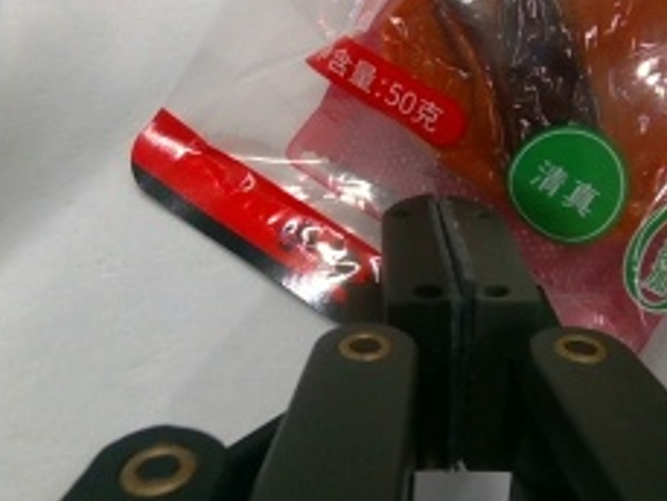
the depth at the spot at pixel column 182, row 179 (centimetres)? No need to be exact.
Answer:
I'd estimate 12 centimetres.
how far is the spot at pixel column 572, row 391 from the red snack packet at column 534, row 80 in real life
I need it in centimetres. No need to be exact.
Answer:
That's roughly 5 centimetres.
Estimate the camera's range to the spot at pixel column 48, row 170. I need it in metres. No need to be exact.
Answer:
Around 0.12 metres.
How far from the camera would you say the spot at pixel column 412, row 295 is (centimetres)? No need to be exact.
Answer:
It's roughly 8 centimetres from the lens.
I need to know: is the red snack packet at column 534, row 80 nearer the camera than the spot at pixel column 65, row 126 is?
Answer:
yes
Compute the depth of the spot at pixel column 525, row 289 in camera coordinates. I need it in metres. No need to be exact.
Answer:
Approximately 0.08 metres.
